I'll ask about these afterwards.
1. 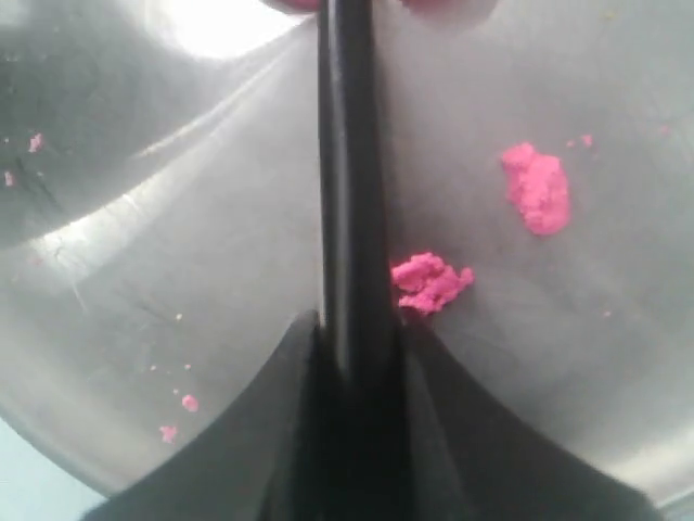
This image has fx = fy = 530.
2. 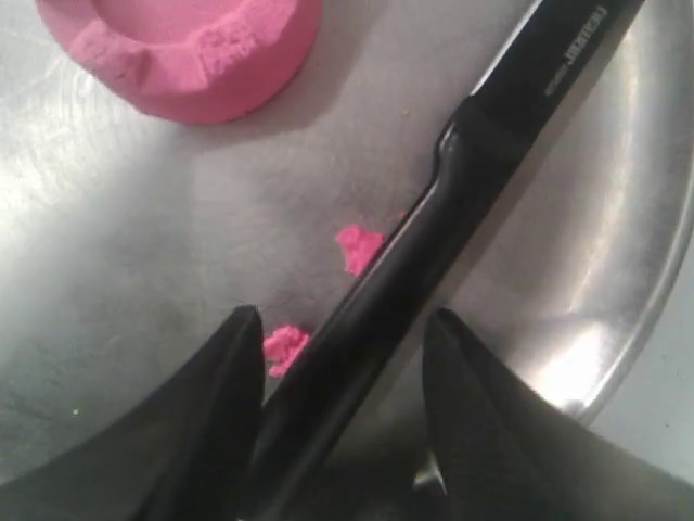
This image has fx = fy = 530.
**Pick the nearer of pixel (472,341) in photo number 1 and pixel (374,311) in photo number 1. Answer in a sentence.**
Comparing pixel (472,341) in photo number 1 with pixel (374,311) in photo number 1, the nearer to the camera is pixel (374,311) in photo number 1.

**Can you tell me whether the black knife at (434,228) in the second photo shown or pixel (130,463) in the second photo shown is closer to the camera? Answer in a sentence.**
Between the black knife at (434,228) in the second photo shown and pixel (130,463) in the second photo shown, the one that comes first in depth is pixel (130,463) in the second photo shown.

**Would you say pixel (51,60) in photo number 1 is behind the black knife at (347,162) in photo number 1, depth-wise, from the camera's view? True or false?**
True.

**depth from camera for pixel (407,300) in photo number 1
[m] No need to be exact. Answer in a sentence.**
Relative to the camera, pixel (407,300) in photo number 1 sits at a depth of 0.12 m.

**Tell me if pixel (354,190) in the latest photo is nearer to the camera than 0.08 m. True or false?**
False.

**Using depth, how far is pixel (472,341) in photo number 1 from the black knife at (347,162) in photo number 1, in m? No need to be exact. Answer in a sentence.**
Pixel (472,341) in photo number 1 and the black knife at (347,162) in photo number 1 sit about 0.05 m from each other.

